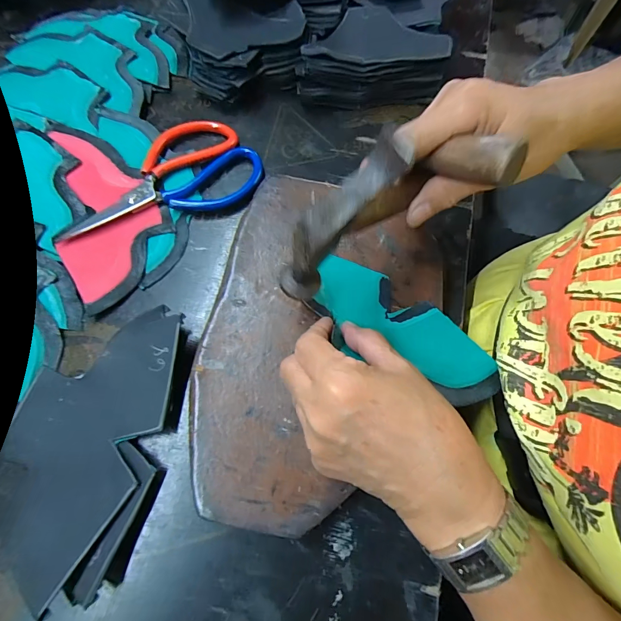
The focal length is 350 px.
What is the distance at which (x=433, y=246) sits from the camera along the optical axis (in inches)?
11.82

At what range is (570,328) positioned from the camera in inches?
7.93

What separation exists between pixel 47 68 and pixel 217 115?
17.6 centimetres

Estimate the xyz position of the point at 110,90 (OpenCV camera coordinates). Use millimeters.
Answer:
(-205, -225, 361)

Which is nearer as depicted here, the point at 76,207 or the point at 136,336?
the point at 136,336

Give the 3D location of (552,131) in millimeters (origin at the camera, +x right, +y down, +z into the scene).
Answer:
(143, -106, 208)

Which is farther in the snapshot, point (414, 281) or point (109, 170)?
point (109, 170)

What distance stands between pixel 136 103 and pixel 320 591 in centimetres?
45.5

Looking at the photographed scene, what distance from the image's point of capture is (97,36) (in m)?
0.385

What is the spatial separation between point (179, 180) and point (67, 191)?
9.5 cm

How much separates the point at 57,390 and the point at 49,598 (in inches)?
4.67

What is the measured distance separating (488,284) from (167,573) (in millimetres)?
339

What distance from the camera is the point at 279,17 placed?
37.3cm

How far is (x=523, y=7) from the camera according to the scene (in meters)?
1.453

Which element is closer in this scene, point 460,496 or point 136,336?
point 460,496

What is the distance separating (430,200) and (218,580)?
0.275 meters

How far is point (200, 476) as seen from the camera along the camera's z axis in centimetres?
22.5

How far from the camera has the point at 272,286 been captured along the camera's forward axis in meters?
0.279

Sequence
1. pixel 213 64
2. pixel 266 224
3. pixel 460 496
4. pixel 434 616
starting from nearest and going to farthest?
pixel 460 496, pixel 434 616, pixel 266 224, pixel 213 64

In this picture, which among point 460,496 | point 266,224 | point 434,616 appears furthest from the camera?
point 266,224

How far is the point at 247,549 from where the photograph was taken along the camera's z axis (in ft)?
0.752

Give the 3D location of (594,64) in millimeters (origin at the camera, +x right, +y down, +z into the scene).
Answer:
(1139, -988, 1420)

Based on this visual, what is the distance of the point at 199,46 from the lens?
35.0 centimetres
